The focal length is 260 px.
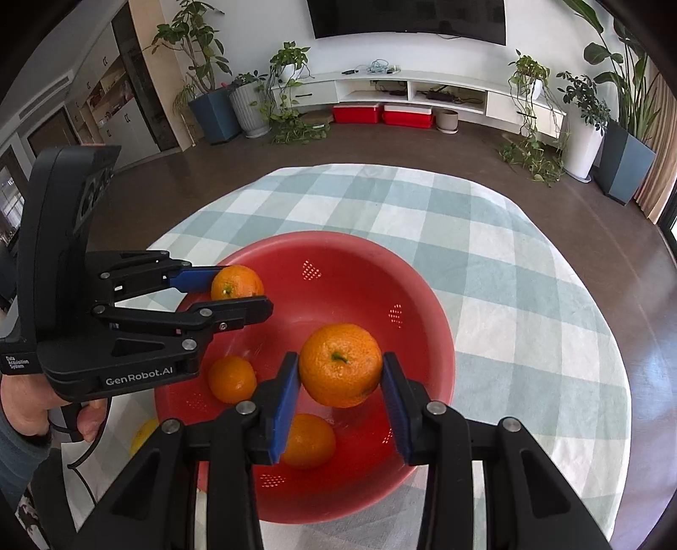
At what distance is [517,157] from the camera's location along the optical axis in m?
1.227

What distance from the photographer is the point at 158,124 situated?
2.013m

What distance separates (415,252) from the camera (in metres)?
0.245

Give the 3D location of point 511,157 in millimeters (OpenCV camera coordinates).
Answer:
(1118, -889, 1238)

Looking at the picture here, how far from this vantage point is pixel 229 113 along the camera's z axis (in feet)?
5.985

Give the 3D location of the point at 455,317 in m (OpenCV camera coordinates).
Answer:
(0.096, 0.019, 0.199)

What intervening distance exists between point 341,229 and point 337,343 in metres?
0.199

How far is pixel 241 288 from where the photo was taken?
0.522 ft

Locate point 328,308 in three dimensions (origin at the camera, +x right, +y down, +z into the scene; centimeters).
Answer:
(-0.9, 1.2, 21.1)

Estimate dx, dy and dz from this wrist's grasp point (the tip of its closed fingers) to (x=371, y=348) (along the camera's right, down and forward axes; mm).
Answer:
(13, -13, -18)

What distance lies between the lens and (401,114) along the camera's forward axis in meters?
1.552

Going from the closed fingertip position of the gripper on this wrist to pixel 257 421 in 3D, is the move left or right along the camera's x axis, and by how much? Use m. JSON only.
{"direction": "left", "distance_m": 0.028}

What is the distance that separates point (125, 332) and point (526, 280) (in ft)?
1.005

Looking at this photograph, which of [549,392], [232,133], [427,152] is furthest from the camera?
[232,133]

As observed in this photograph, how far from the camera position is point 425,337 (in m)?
0.142

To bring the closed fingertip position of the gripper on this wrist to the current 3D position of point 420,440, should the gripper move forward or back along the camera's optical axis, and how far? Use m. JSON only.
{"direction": "back", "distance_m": 0.061}

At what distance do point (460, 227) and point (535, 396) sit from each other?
19.0 cm

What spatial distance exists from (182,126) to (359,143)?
85.15 inches

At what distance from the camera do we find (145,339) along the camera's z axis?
8.8cm

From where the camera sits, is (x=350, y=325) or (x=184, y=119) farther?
(x=184, y=119)

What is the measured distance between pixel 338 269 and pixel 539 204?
1.384 metres

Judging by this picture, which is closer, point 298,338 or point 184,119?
point 298,338

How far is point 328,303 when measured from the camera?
211 millimetres

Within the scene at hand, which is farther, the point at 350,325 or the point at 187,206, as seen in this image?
the point at 187,206

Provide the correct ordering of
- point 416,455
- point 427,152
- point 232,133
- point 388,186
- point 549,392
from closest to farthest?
point 416,455 → point 549,392 → point 388,186 → point 427,152 → point 232,133

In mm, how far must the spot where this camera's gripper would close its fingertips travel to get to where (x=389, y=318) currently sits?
66

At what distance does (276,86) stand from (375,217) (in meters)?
2.036
